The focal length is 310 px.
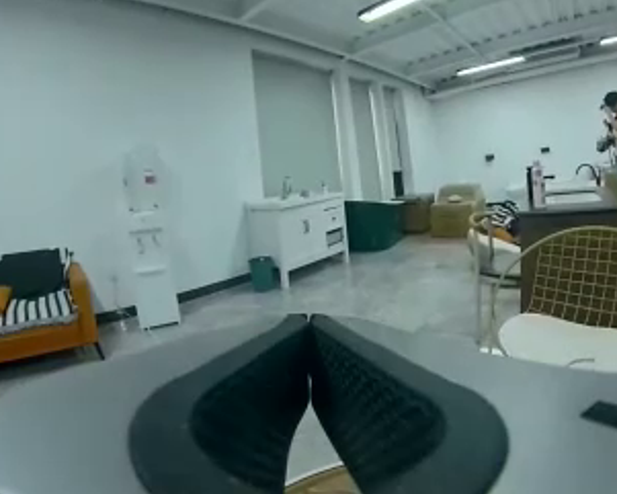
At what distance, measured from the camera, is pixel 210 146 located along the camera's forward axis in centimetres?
272.6

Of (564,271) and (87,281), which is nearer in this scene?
(564,271)

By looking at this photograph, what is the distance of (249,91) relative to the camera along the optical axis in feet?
9.634

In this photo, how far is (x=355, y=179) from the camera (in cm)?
419.8

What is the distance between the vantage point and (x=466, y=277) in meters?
2.463

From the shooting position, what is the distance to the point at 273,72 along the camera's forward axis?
3174mm

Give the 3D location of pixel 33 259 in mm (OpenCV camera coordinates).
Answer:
(-1897, 198, 1813)

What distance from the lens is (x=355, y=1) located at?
8.837 feet

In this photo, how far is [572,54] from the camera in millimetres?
3561

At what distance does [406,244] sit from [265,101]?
235.9 centimetres

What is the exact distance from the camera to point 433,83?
4.789 metres

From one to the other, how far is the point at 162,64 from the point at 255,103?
105.5cm

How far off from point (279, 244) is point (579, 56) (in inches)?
223.31

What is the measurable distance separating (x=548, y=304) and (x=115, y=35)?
338.1 cm

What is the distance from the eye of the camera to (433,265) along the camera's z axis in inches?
113.27

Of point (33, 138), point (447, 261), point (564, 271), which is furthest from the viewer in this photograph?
point (447, 261)

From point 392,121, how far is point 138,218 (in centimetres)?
411.0

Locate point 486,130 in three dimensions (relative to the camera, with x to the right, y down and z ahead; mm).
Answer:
(3203, -1928, 4806)

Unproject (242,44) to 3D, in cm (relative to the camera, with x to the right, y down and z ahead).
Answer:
(-72.1, -212.6, 279.6)

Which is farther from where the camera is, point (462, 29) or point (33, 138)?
point (462, 29)

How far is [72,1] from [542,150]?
6657mm

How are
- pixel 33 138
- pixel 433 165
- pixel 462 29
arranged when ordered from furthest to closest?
pixel 433 165 → pixel 462 29 → pixel 33 138

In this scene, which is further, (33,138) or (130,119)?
(130,119)
